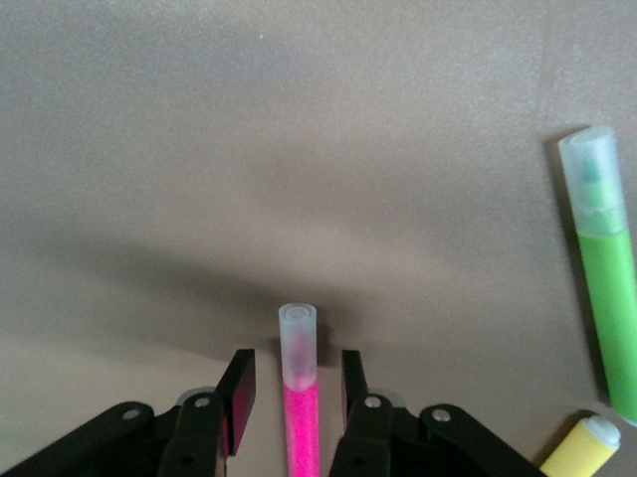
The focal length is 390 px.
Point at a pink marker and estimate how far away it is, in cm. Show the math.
Position in the image: (300, 397)
Edge pixels: (283, 390), (318, 389)
Span in the image = √((318 − 283)² + (390 − 389)²) = 35 px
True span ≈ 1.5 cm
Distance from the camera = focal length × true span ÷ span in the image = 390 × 1.5 ÷ 35 = 16.7 cm
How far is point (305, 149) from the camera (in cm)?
13.7
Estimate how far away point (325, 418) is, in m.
0.186
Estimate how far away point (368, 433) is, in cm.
9.9
